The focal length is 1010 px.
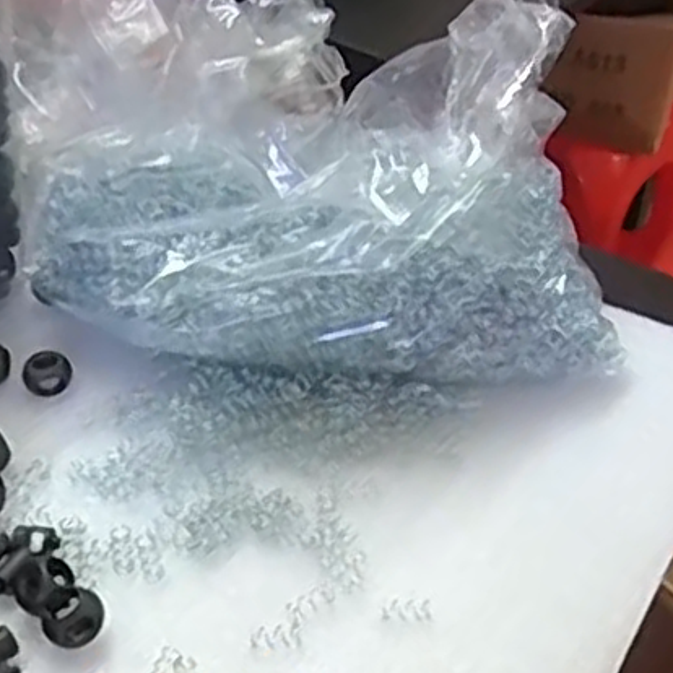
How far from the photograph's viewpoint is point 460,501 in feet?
1.20

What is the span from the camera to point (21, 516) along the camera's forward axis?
0.35 m

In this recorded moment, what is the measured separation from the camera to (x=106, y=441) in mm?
380

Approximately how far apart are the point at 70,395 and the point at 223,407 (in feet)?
0.20

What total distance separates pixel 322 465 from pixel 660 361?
0.501 ft

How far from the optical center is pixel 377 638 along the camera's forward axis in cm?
32.2

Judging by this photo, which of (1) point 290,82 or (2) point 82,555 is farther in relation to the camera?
(1) point 290,82

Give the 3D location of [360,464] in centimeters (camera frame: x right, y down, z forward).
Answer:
(0.9, 4.7, 37.3)

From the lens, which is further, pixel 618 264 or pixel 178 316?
pixel 618 264

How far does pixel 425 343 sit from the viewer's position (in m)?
0.38

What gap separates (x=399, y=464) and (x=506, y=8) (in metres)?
0.19

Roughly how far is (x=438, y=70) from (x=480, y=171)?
55 millimetres

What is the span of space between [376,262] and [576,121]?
2.475ft

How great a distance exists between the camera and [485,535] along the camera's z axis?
0.36 meters

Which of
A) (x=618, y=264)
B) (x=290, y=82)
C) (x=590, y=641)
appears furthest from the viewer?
(x=290, y=82)

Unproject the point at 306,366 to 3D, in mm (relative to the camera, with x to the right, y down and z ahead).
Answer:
(-11, 11, 389)

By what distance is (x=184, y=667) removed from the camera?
31.1 cm

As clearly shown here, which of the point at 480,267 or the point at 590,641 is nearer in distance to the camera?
the point at 590,641

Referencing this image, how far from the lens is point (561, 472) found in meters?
0.38

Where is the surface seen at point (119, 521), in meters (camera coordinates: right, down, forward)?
(-0.073, 0.063, 0.354)

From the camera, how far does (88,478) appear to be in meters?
0.37

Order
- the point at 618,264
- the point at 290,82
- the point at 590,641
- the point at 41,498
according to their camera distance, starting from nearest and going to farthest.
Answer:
the point at 590,641
the point at 41,498
the point at 618,264
the point at 290,82

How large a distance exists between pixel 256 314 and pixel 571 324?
123mm
